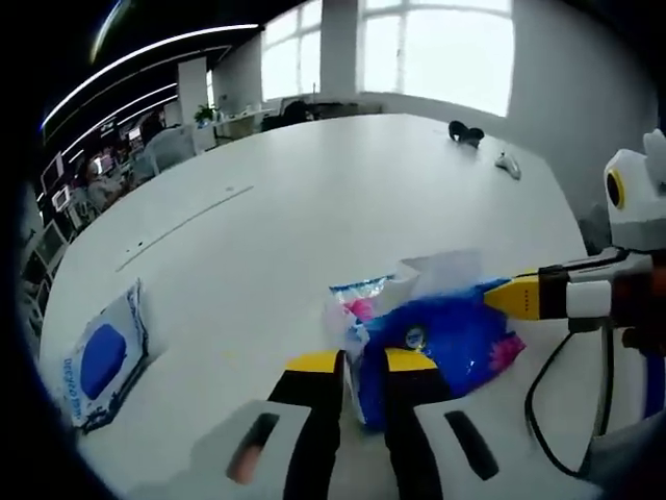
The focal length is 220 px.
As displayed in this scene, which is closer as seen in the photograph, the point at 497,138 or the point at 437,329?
the point at 437,329

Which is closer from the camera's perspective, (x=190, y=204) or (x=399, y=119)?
(x=190, y=204)

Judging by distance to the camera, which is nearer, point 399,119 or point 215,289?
point 215,289

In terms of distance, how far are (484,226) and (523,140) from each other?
6.508 ft

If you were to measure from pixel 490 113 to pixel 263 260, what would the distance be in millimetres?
2238

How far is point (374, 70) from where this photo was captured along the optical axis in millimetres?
1875

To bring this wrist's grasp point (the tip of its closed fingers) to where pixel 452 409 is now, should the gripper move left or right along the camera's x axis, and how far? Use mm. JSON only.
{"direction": "right", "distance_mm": 35}

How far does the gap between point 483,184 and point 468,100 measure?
1.903m

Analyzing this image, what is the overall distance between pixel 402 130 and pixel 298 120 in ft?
5.879

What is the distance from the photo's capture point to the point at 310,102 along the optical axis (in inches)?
81.94

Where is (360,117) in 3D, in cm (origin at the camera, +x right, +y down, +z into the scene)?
(3.2, -81.3, 109.7)

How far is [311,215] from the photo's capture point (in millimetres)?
278

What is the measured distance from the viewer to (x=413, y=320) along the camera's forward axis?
0.126 meters

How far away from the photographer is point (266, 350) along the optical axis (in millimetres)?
144

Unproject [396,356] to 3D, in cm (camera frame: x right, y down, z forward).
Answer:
(1.9, 4.5, 9.3)

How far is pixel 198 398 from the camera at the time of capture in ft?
0.346

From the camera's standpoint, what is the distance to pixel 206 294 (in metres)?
0.178

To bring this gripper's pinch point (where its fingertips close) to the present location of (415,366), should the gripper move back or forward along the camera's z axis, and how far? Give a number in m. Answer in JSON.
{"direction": "back", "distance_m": 0.041}

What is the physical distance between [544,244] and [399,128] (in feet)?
2.573

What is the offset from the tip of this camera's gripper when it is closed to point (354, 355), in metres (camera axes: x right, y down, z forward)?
(0.002, 0.000, -0.019)

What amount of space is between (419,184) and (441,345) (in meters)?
0.300

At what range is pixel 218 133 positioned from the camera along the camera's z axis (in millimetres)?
3366

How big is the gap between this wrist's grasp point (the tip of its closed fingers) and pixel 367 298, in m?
0.029

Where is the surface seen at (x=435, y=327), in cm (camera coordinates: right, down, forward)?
(5.1, 4.5, 12.9)

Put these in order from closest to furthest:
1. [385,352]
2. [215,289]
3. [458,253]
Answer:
1. [385,352]
2. [458,253]
3. [215,289]

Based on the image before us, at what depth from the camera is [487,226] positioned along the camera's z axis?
27.0cm

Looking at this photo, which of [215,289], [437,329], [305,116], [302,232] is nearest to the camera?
[437,329]
